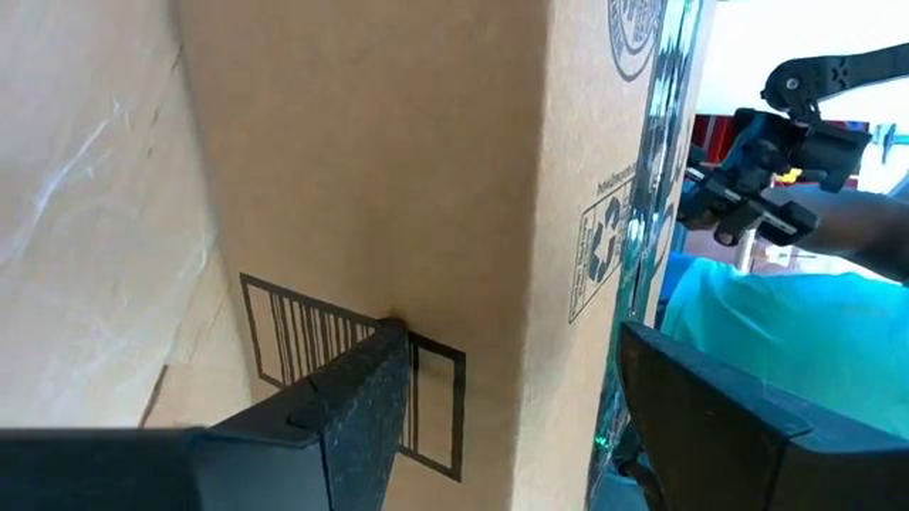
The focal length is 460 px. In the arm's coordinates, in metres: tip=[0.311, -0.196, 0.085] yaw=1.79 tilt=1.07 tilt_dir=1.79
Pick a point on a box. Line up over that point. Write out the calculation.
Box: at (421, 125)
Where the gripper would land: (501, 339)
Gap right in the picture ≈ -0.019 m
Gap up in the picture ≈ 0.050 m
Picture right, in the arm's axes = (cos(yaw), sin(yaw)) = (cos(1.79), sin(1.79)) = (-0.217, 0.976)
Picture up, in the arm's axes = (-sin(yaw), cos(yaw)) = (-0.976, -0.217)
Move = gap right * picture right + gap up * picture up = -0.019 * (-0.217, 0.976) + 0.050 * (-0.976, -0.217) = (-0.045, -0.029) m
Goal = tip + move = (0.311, -0.196) + (-0.045, -0.029) = (0.266, -0.225) m
Length of the move = sqrt((-0.045)^2 + (-0.029)^2) = 0.054 m
Lined up already (within 0.02 m)? 0.054 >= 0.02, so no
